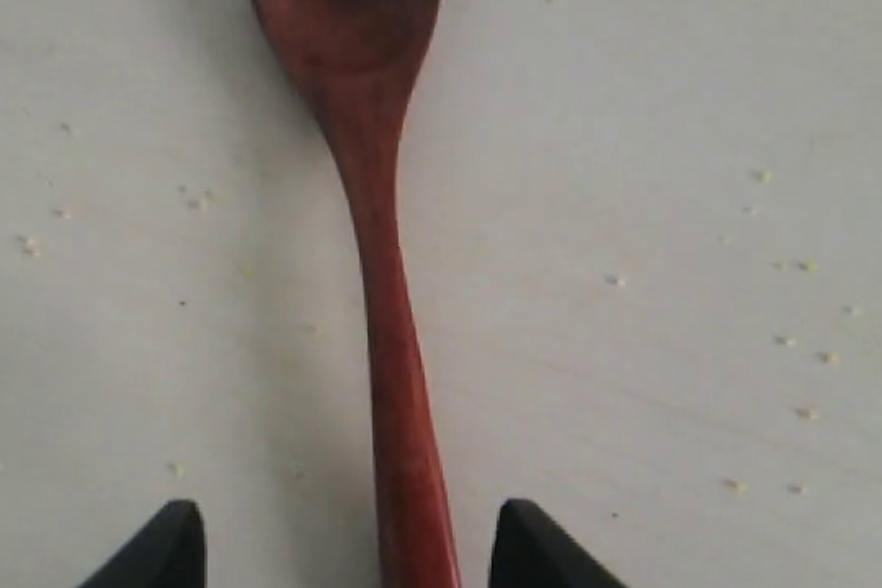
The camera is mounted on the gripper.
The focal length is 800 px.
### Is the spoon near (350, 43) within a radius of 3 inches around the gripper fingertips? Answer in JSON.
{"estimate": false}

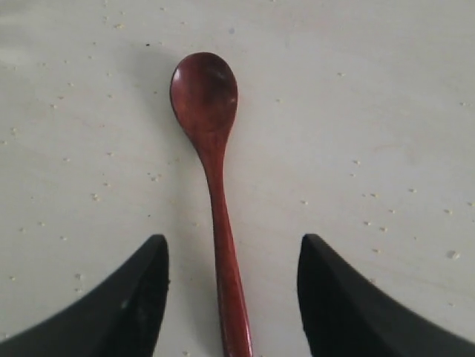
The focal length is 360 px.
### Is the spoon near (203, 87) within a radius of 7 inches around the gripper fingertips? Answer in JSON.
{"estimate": true}

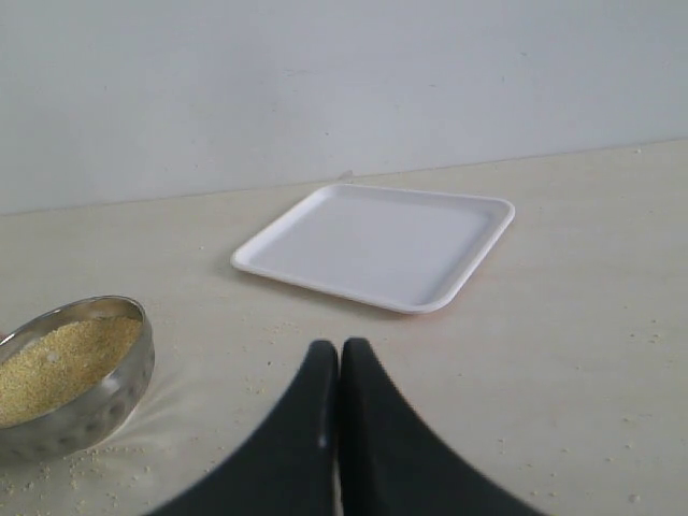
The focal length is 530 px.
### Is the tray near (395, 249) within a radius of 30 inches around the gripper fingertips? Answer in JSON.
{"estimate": true}

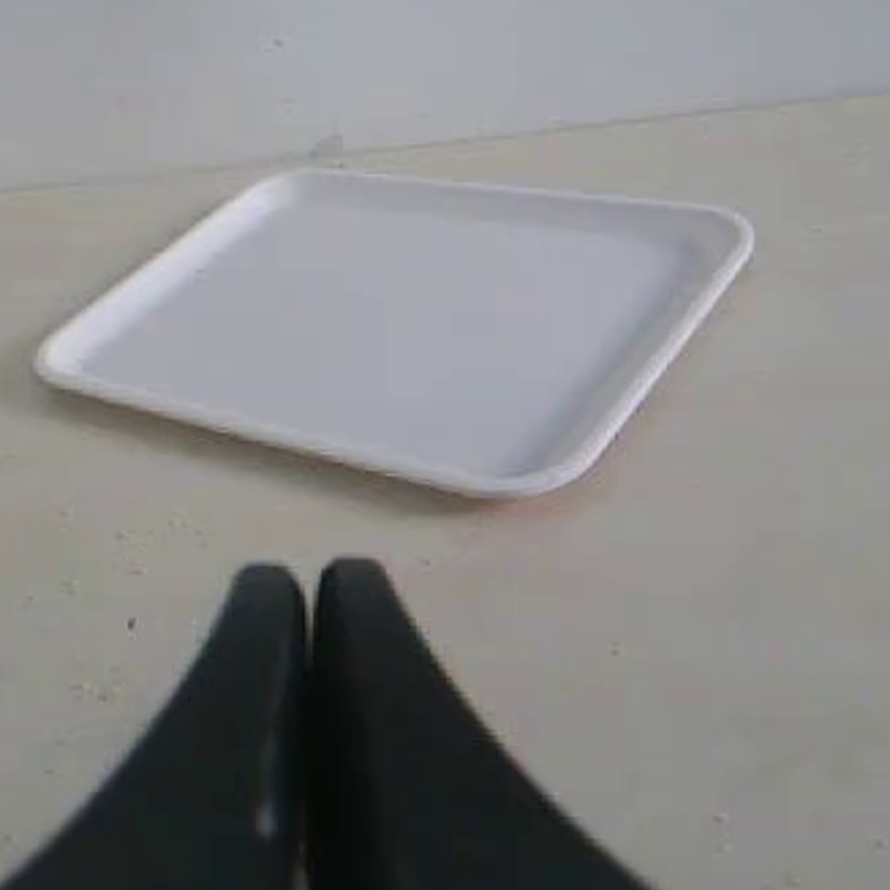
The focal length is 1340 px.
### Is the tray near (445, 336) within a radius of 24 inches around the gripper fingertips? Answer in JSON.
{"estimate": true}

